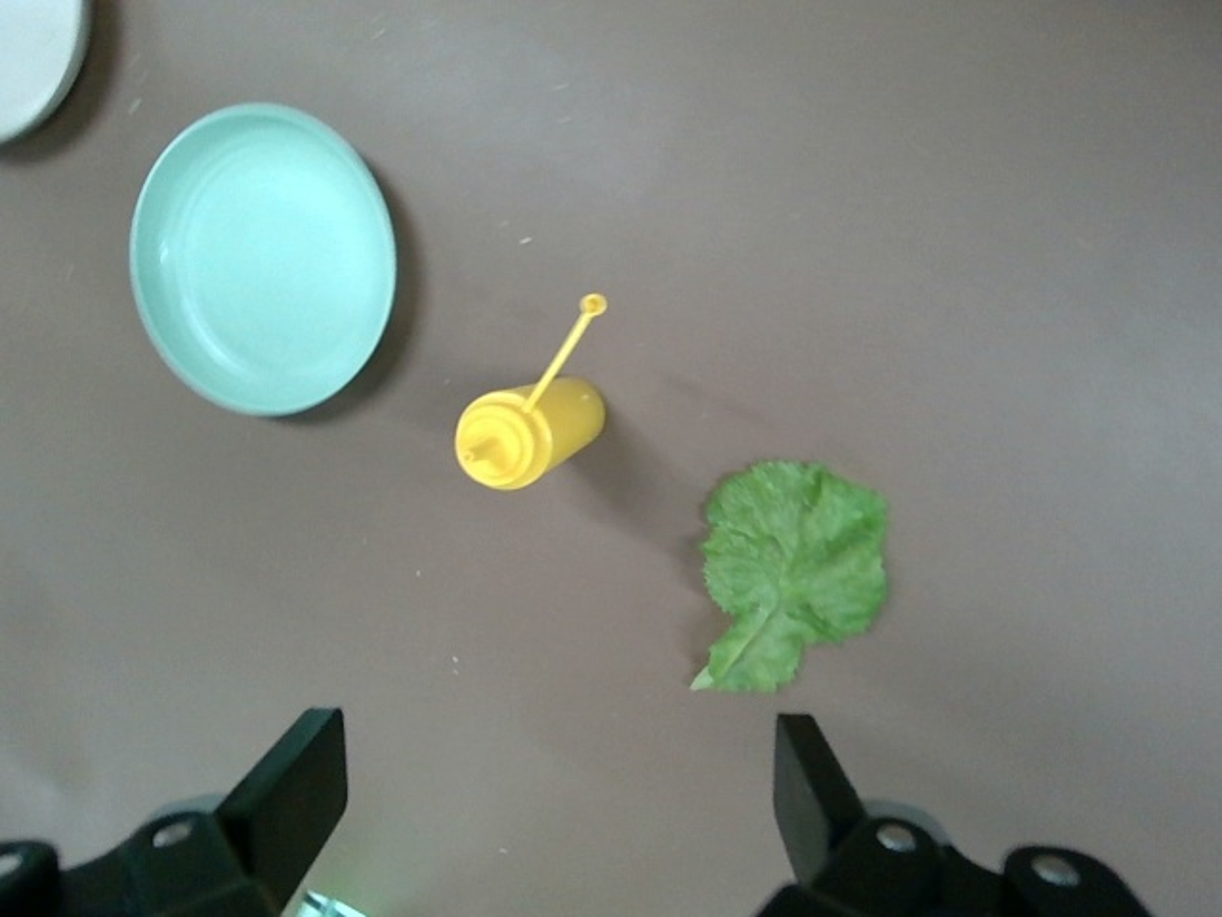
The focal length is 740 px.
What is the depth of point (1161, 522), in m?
0.418
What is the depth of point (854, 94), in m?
0.419
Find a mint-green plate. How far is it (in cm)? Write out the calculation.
Pixel: (262, 258)
Endpoints: (262, 104), (262, 415)
Size in pixels = 415 - 104 = 311 px
Real size ~ 20.1 cm
Distance from the camera = focal length * real size / size in pixels = 740 * 20.1 / 311 = 47.8 cm
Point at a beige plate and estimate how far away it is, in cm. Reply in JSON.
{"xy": [31, 58], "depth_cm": 52.0}
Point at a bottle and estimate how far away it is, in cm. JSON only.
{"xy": [527, 430], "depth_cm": 33.4}
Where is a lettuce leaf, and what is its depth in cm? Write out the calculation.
Pixel: (791, 564)
Endpoints: (786, 685), (801, 462)
Size in pixels = sqrt((801 - 786)**2 + (685 - 462)**2) = 224 px
Real size ~ 14.5 cm
Distance from the camera = focal length * real size / size in pixels = 740 * 14.5 / 224 = 47.9 cm
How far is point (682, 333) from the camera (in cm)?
46.1
